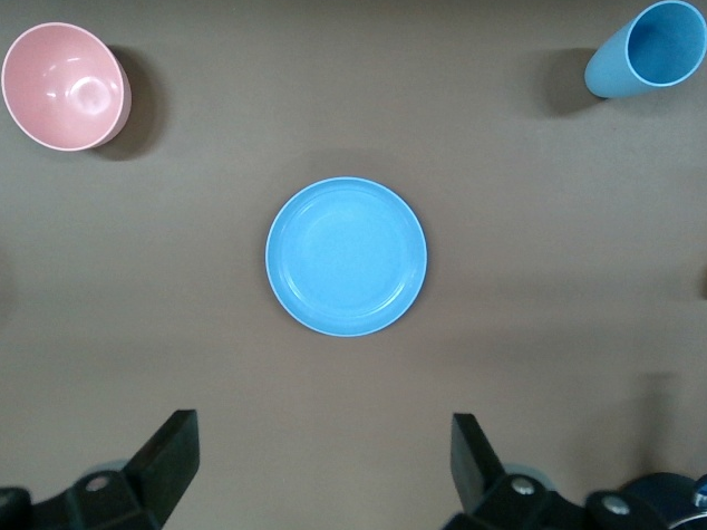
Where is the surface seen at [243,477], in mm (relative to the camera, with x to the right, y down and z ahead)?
(-155, 298, 604)

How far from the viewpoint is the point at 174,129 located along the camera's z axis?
53.4cm

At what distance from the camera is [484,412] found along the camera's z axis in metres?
0.582

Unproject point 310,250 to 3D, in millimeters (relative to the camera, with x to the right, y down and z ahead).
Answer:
(-54, -18, 549)

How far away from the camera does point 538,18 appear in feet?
1.656

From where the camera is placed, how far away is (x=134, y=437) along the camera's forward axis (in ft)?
1.964

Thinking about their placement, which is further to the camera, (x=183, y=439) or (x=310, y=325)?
(x=310, y=325)

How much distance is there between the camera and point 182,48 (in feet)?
1.701

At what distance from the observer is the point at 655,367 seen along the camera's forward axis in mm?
567

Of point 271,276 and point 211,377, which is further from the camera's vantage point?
point 211,377

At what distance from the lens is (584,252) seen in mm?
546

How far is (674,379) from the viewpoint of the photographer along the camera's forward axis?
56.9cm

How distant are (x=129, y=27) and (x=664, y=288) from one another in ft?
2.435

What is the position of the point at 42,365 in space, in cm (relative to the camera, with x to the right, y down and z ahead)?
(-42.3, 13.7, 58.5)

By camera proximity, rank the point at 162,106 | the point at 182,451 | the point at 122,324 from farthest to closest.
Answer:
the point at 122,324 → the point at 162,106 → the point at 182,451

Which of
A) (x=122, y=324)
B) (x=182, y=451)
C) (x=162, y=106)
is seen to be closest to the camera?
(x=182, y=451)

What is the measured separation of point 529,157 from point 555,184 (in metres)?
0.048

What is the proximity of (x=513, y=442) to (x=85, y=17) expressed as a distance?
0.768 m

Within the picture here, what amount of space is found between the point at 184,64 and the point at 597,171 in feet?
1.716

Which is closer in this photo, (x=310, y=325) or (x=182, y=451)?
(x=182, y=451)

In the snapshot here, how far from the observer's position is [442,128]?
1.728 feet

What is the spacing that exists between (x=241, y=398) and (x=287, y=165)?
0.317 meters

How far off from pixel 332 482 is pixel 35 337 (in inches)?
17.76
